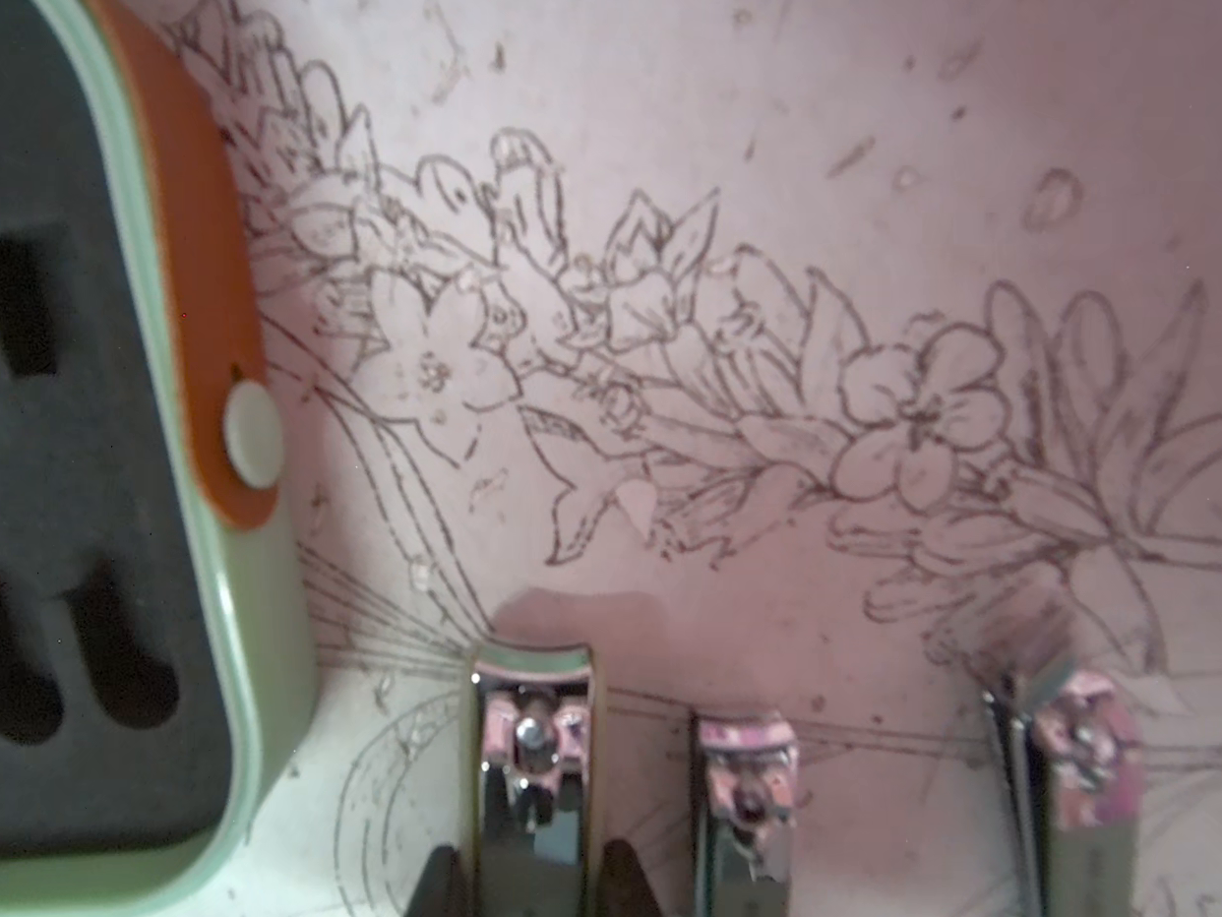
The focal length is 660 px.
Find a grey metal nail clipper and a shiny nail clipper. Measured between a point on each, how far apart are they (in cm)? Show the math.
Grey metal nail clipper: pixel (1066, 734), depth ≈ 7.9 cm
Shiny nail clipper: pixel (744, 747), depth ≈ 8.4 cm
Gap across the image ≈ 3.7 cm
Depth gap = 8.4 - 7.9 = 0.5 cm
Total distance = sqrt(gap across the image^2 + depth gap^2) = sqrt(3.7^2 + 0.5^2) = 3.7 cm
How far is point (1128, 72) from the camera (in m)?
0.074
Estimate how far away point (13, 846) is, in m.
0.091
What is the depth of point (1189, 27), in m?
0.073
